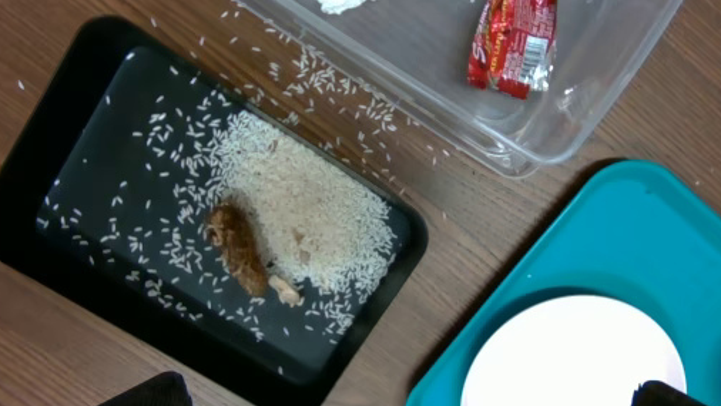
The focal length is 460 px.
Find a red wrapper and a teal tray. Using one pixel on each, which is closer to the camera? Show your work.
Red wrapper: at (515, 34), depth ~ 32.1 cm
Teal tray: at (637, 247), depth ~ 37.8 cm
Depths: 32.1 < 37.8
Closer: red wrapper
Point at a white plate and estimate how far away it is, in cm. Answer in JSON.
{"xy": [562, 366], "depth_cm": 38.7}
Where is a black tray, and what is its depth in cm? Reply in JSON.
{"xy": [77, 154], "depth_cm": 34.0}
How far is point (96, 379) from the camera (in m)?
0.367
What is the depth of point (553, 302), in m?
0.370
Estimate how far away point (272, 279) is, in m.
0.361
